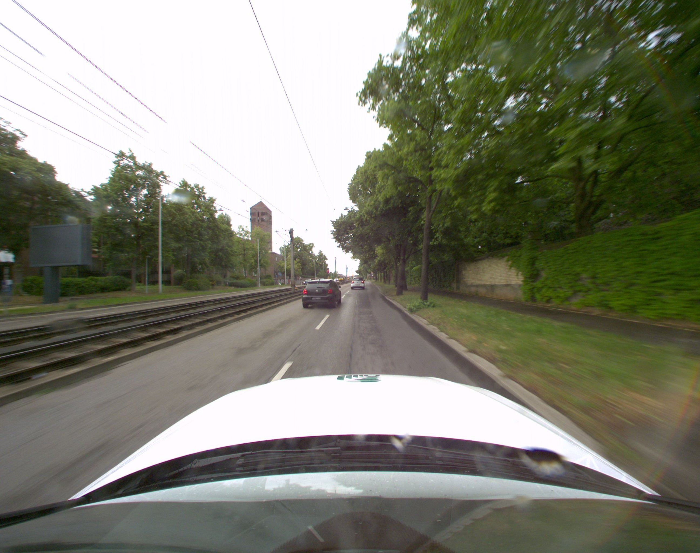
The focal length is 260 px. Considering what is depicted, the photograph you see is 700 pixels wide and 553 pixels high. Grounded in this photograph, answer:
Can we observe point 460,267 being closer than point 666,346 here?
No

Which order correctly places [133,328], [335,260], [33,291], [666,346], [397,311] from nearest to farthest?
[666,346]
[133,328]
[397,311]
[33,291]
[335,260]

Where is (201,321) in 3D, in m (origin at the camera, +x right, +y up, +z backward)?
(-5.22, -1.58, -8.92)

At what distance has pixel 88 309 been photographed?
17652mm

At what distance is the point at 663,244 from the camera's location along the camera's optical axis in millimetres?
6579

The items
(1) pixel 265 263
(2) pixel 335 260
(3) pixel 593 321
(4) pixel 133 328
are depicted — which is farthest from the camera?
(2) pixel 335 260

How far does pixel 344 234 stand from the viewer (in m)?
23.3

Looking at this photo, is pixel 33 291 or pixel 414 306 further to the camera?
pixel 33 291

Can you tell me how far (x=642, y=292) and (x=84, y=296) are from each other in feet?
122

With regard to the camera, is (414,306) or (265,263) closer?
(414,306)

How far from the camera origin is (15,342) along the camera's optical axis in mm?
6675

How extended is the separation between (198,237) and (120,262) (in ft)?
32.4

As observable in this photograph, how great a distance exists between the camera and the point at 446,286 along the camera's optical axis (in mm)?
22981

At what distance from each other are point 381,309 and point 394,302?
2.71 meters

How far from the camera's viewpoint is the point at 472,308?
917 cm

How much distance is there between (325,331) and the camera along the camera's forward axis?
7245mm

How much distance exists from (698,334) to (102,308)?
1099 inches

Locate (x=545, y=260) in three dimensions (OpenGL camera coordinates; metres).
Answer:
(7.85, 0.56, -10.75)

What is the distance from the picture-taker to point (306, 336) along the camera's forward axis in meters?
6.88

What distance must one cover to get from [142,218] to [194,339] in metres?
28.2

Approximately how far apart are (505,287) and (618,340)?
9.46 m

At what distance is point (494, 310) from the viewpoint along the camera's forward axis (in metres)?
9.11

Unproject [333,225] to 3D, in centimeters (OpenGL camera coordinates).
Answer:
(-181, 420, -2245)
